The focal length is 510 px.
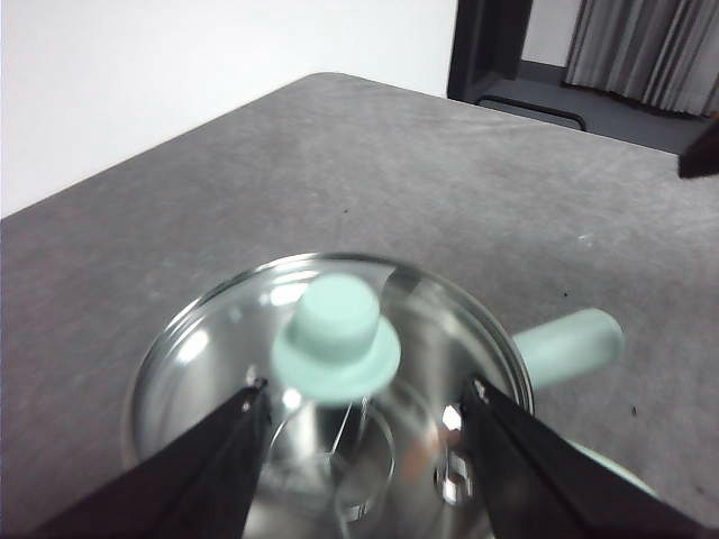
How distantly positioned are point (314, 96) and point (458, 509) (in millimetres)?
733

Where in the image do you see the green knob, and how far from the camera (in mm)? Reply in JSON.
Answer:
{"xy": [334, 338], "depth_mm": 180}

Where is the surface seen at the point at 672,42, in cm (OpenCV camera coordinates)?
(159.5, -119.7, 267.9)

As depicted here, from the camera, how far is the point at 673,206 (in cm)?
60.4

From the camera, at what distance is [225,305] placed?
243 millimetres

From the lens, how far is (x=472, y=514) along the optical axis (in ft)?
0.64

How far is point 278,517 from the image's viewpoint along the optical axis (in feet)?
0.67

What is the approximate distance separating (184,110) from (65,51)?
176 mm

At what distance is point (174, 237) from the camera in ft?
1.70

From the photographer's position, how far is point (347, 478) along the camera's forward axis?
24.3 centimetres

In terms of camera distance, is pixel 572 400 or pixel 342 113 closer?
pixel 572 400

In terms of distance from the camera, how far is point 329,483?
23.8 centimetres

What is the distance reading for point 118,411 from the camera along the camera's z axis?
36.1 cm

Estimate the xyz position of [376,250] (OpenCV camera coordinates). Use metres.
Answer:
(0.009, -0.019, 0.517)

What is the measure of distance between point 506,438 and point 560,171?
631 mm

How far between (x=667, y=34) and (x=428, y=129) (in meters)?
2.65

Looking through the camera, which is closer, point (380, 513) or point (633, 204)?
point (380, 513)

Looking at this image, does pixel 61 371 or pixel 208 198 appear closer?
pixel 61 371
